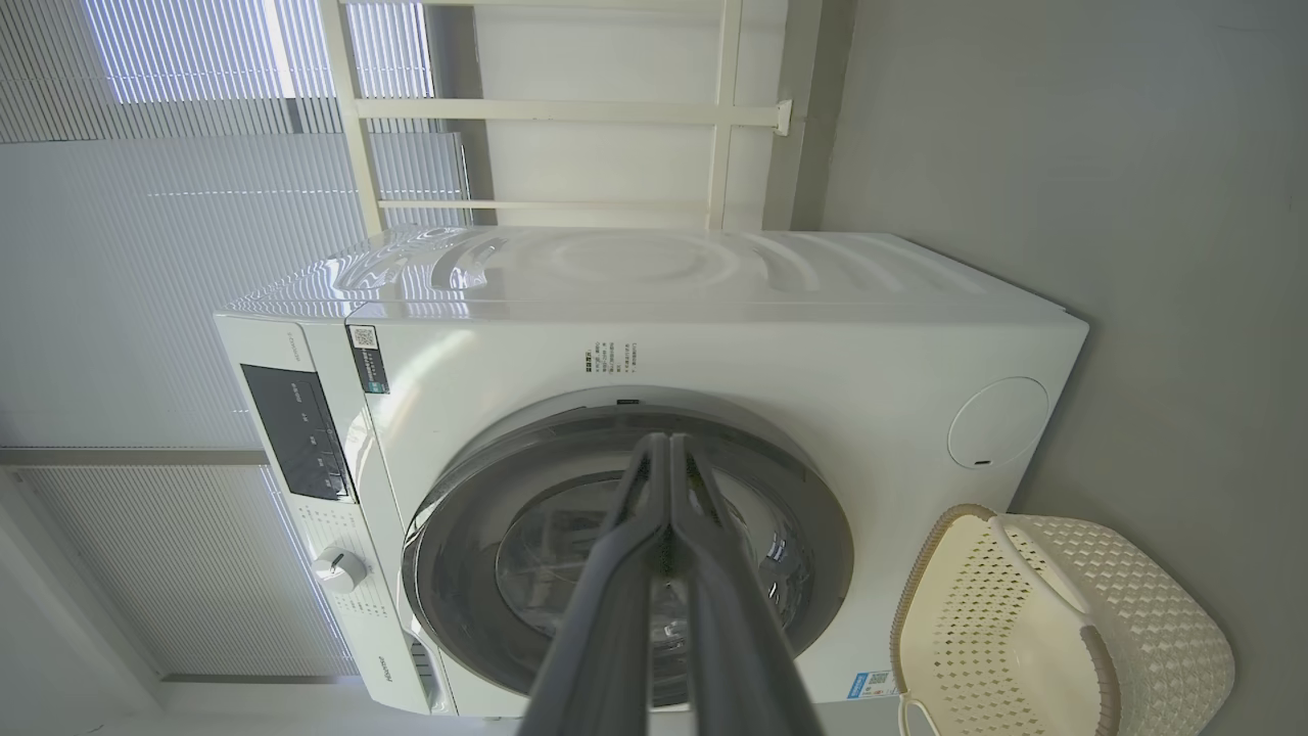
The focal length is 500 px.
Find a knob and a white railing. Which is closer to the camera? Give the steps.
Knob: at (338, 568), depth ≈ 47.7 cm
White railing: at (723, 113), depth ≈ 104.6 cm
Compare the depths: 47.7 < 104.6
Closer: knob
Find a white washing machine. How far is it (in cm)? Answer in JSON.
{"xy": [465, 361], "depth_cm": 41.8}
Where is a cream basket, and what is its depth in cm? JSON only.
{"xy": [1037, 645], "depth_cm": 52.4}
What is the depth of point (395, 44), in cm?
95.3
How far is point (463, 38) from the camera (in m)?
0.978
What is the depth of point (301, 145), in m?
0.995
